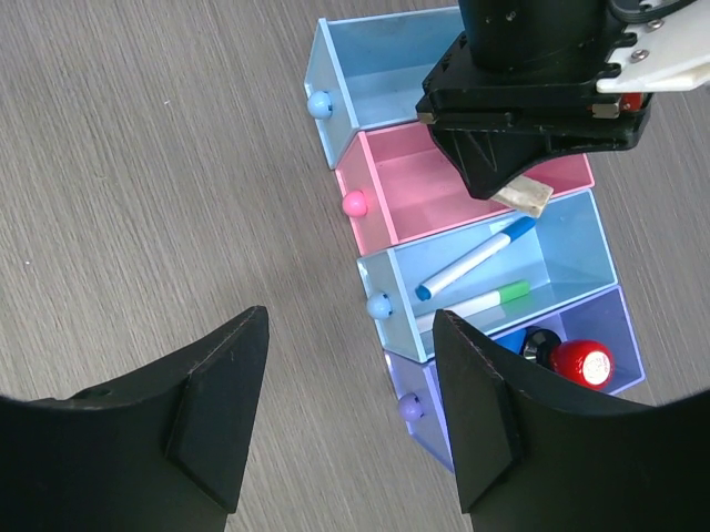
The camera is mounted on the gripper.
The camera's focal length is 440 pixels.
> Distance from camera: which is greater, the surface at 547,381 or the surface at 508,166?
the surface at 508,166
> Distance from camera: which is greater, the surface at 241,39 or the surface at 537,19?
the surface at 241,39
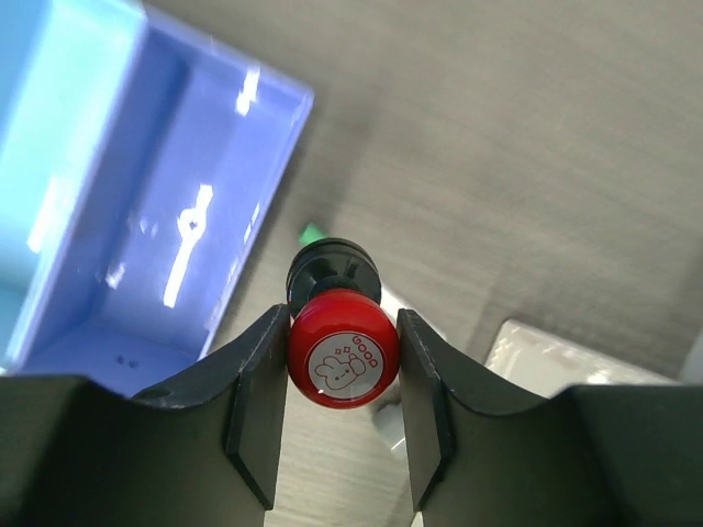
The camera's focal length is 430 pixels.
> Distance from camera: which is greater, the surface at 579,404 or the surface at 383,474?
the surface at 383,474
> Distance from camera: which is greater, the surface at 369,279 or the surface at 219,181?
the surface at 219,181
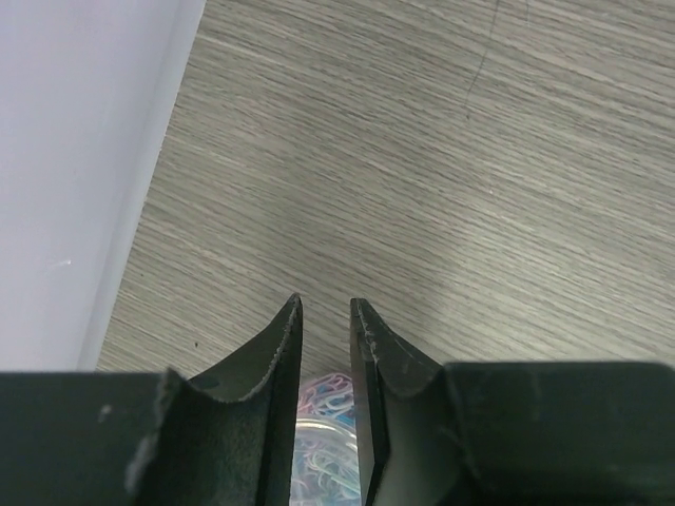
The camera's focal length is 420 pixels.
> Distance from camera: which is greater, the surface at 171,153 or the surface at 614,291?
the surface at 171,153
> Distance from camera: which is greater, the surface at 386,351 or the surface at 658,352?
the surface at 658,352
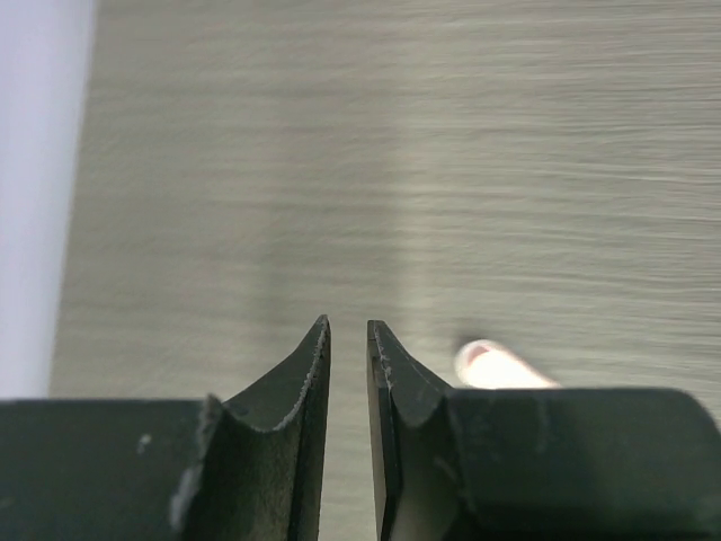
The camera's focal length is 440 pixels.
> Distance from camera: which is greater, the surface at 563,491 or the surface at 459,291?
the surface at 459,291
